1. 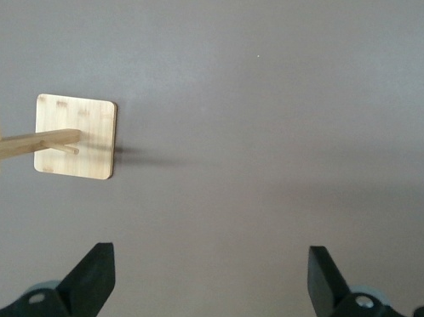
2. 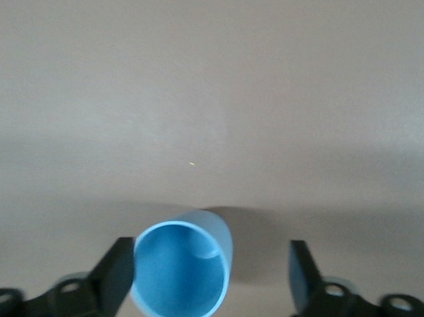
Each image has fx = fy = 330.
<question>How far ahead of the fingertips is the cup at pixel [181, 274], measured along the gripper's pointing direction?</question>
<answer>Estimated 5.6 inches.</answer>
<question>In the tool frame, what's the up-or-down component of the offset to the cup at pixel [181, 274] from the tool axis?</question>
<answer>Looks like 3.1 inches down.</answer>
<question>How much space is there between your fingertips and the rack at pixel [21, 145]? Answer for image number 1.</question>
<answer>That's about 17.2 inches.</answer>
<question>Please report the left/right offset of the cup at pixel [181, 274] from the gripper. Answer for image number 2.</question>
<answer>I'd say 1.5 inches to the left.</answer>
